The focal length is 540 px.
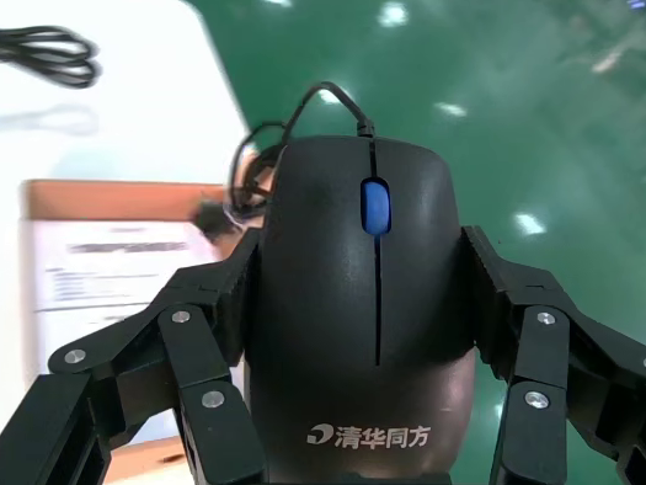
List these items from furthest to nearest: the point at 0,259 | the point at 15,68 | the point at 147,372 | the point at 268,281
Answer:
the point at 15,68
the point at 0,259
the point at 268,281
the point at 147,372

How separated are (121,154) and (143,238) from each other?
0.128 m

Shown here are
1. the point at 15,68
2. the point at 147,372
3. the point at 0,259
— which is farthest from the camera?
the point at 15,68

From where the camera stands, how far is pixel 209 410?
3.46 inches

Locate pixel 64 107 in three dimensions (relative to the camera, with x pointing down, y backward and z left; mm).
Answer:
(-150, -596, 286)

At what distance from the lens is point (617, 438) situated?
0.107 meters

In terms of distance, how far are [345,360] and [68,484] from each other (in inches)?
2.39

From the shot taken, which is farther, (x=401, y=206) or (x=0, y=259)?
(x=0, y=259)

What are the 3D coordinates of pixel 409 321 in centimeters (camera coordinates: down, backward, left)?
(1.9, -12.8, -2.1)

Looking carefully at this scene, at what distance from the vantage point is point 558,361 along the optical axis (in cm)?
9.9

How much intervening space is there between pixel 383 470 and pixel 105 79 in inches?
25.55

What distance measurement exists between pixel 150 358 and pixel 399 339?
0.055 metres

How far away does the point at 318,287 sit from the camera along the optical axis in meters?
0.128

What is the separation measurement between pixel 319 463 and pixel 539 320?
6.1 centimetres

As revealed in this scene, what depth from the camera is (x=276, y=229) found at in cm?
13.9

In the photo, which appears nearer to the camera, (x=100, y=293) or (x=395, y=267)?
(x=395, y=267)

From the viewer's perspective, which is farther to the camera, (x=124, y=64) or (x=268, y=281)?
(x=124, y=64)

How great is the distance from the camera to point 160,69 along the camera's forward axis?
71.8 cm

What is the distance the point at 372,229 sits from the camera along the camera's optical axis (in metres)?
0.132

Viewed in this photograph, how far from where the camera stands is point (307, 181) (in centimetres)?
13.9

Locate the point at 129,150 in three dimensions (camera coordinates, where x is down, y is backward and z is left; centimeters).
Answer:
(-10.3, -60.4, 21.6)

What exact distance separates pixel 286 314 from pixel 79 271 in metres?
0.398

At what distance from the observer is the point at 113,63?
0.679m
